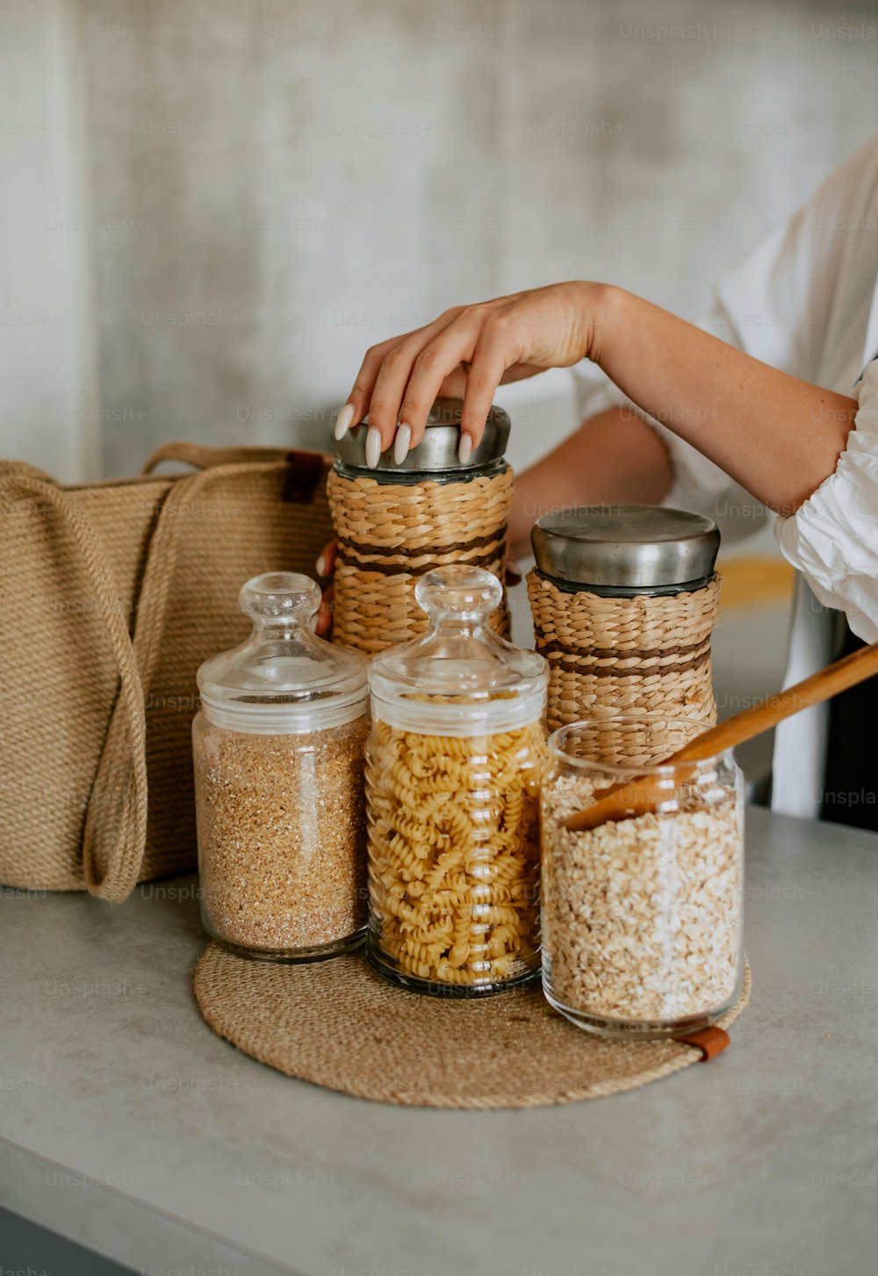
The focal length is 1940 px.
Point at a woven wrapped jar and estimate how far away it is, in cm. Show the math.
Location: (416, 525)
Endpoints: (345, 644), (492, 407)
Apparent size = √((492 - 345)² + (644 - 407)²) = 279 px
Physical size ≈ 17.8 cm
Depth = focal length × physical size / apparent size = 1940 × 17.8 / 279 = 123.8 cm
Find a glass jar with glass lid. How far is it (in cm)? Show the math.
Location: (281, 783)
Endpoints: (281, 572), (284, 958)
Apparent size = √((284 - 281)² + (958 - 572)²) = 386 px
Physical size ≈ 23.4 cm
Depth = focal length × physical size / apparent size = 1940 × 23.4 / 386 = 117.6 cm
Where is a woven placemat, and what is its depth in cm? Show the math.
Location: (421, 1035)
Endpoints: (199, 1005), (693, 1062)
Apparent size = √((693 - 199)² + (1062 - 1005)²) = 497 px
Physical size ≈ 28.5 cm
Depth = focal length × physical size / apparent size = 1940 × 28.5 / 497 = 111.2 cm
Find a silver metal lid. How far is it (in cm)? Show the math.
Location: (625, 547)
Endpoints: (531, 542), (717, 548)
Apparent size = √((717 - 531)² + (548 - 542)²) = 186 px
Physical size ≈ 11.2 cm
Depth = focal length × physical size / apparent size = 1940 × 11.2 / 186 = 116.8 cm
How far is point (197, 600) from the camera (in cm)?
135.9
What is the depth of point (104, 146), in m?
1.716
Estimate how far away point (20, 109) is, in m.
1.620
